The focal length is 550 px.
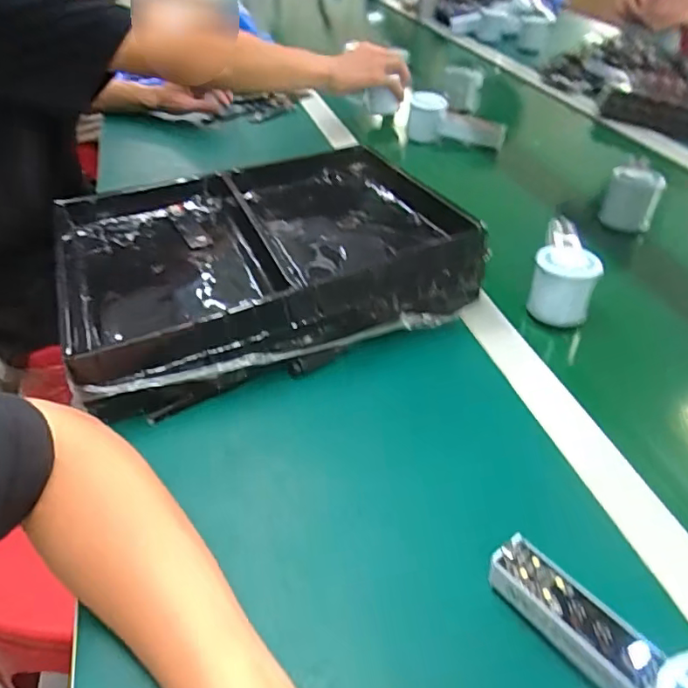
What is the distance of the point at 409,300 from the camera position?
482 mm

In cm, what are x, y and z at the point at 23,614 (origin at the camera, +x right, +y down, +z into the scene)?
(-36.0, 30.3, 61.8)

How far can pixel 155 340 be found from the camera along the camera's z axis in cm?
42.1

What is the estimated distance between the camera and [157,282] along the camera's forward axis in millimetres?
518

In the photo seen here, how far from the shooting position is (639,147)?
84.7 cm

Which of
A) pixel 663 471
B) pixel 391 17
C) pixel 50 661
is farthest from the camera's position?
pixel 391 17

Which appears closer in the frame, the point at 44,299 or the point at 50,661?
the point at 50,661

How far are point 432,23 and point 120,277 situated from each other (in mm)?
1243

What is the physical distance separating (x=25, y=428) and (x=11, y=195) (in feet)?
1.868

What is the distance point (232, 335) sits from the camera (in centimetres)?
44.1

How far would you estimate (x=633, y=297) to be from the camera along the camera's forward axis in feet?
2.264

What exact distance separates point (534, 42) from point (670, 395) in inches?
37.80

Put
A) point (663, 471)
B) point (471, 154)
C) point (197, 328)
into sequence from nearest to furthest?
point (197, 328)
point (663, 471)
point (471, 154)

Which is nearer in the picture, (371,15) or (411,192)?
(411,192)

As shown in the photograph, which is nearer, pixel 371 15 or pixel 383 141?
pixel 383 141

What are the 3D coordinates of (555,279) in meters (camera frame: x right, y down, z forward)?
(0.195, -0.059, 0.508)

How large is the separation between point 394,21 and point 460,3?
401mm

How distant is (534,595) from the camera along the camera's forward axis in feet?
1.009

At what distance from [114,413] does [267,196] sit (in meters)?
0.325

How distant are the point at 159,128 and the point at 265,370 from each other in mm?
655

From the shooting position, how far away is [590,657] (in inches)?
11.10

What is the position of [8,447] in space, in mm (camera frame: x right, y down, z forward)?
(-185, 57, 303)

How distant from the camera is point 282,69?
2.587 ft
